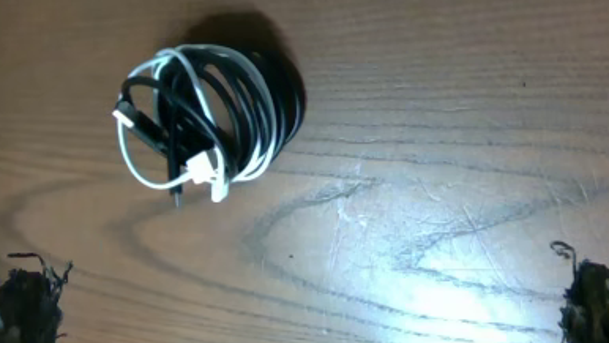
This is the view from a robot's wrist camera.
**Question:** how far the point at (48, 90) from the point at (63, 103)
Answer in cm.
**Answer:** Roughly 1.5 centimeters in a straight line.

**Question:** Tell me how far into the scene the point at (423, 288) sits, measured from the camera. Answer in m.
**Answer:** It's about 0.292 meters away.

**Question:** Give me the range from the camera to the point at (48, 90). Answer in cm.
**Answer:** Depth: 34.5 centimeters.

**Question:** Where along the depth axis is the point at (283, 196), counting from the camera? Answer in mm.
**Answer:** Close to 306 millimeters.

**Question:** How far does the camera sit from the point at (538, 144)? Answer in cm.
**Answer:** The camera is 25.1 centimeters from the point at (538, 144).

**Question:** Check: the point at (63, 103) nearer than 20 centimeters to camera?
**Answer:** No

